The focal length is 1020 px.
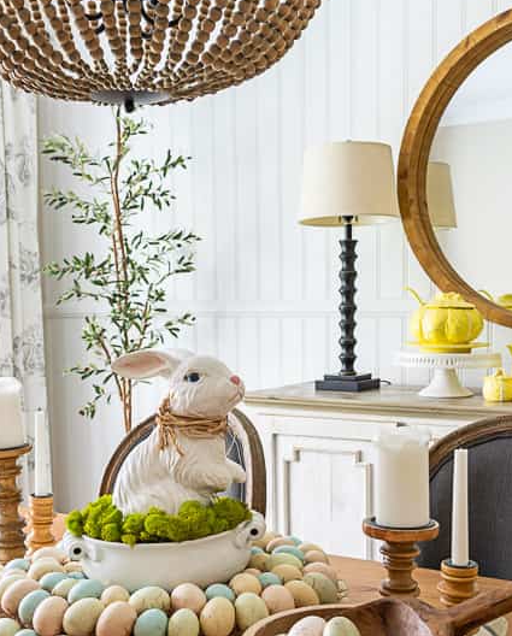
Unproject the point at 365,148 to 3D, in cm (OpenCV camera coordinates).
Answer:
(33, -51, 307)

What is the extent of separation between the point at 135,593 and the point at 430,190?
229cm

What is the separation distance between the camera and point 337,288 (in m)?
3.50

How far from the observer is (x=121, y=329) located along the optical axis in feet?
12.1

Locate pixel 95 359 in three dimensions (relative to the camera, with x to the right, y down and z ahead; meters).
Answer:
(-0.66, 0.17, 4.19)

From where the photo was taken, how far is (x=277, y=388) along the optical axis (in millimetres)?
3279

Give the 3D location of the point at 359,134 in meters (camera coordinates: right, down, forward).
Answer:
(0.35, -0.63, 3.44)

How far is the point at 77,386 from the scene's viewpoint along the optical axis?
14.0ft

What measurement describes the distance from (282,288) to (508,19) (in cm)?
121

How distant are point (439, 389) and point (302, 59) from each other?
1.33 metres

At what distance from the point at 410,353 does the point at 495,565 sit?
1.32 meters

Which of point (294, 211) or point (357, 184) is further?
point (294, 211)

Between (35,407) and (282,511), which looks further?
(35,407)

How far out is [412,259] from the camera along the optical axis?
3.34 metres

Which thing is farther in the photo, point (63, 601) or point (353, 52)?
point (353, 52)

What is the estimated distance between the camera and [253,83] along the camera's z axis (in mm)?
3687

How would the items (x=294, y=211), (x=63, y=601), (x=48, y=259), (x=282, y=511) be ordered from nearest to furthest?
(x=63, y=601)
(x=282, y=511)
(x=294, y=211)
(x=48, y=259)

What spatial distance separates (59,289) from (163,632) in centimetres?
321

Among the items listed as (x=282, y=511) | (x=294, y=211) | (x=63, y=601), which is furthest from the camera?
(x=294, y=211)

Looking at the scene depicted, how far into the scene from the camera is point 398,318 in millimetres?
3383

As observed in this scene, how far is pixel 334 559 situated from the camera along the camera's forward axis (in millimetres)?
1694

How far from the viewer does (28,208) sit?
161 inches

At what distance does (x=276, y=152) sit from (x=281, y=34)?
2404mm
